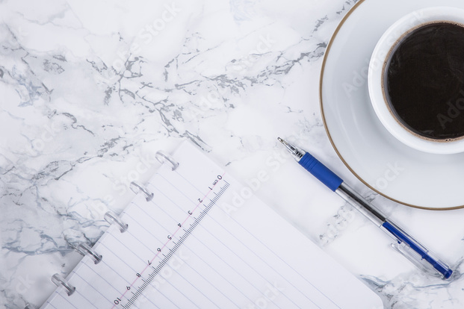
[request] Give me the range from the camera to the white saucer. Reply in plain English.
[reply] Roughly 407 mm.
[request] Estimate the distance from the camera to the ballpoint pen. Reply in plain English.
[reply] Close to 425 mm.
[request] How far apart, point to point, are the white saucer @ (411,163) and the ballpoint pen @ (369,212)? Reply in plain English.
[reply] Close to 48 mm.
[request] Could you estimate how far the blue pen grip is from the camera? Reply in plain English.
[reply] Close to 424 mm.
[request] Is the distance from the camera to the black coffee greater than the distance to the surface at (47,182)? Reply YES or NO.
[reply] NO
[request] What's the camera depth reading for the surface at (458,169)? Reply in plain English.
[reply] Approximately 404 mm.
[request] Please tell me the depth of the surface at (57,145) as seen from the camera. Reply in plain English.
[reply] It's 444 mm away.
